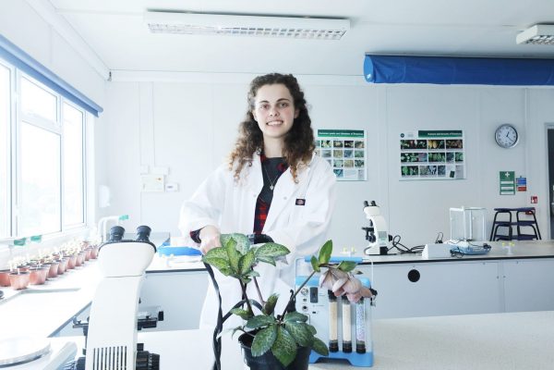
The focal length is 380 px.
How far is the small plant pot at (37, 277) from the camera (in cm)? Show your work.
Edge pixels: (29, 275), (47, 275)
Actual span ≈ 10.0 cm
Apparent span = 47 − 29 = 18 px
Depth = focal length × actual span / apparent span = 380 × 10.0 / 18 = 211.1 cm
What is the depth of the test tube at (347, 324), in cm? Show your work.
Edge pixels: (345, 297), (346, 352)
Actual span ≈ 14.3 cm
Apparent span = √((346 − 345)² + (352 − 297)²) = 55 px
Depth = focal length × actual span / apparent span = 380 × 14.3 / 55 = 98.8 cm
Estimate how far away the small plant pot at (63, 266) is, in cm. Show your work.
Edge pixels: (64, 257), (61, 274)
Actual span ≈ 11.3 cm
Apparent span = √((64 − 61)² + (274 − 257)²) = 17 px
Depth = focal length × actual span / apparent span = 380 × 11.3 / 17 = 252.6 cm
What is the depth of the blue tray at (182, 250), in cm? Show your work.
Edge pixels: (157, 250), (200, 251)
Actual span ≈ 33.0 cm
Apparent span = √((200 − 157)² + (251 − 250)²) = 43 px
Depth = focal length × actual span / apparent span = 380 × 33.0 / 43 = 291.6 cm
